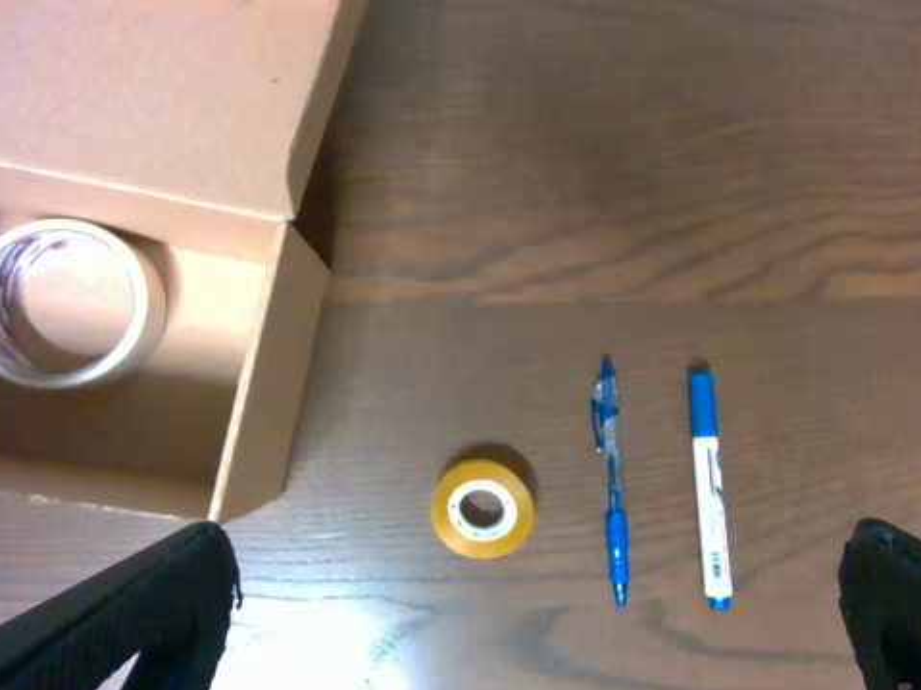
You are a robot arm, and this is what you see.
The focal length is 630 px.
A stop to keep the white roll from being dragged toward the gripper should go on which side of the white roll, right or left, in the camera's view?
Answer: right
To move the box @ x=125, y=116 to the centre of the picture, should it be slid left or right?
Answer: right
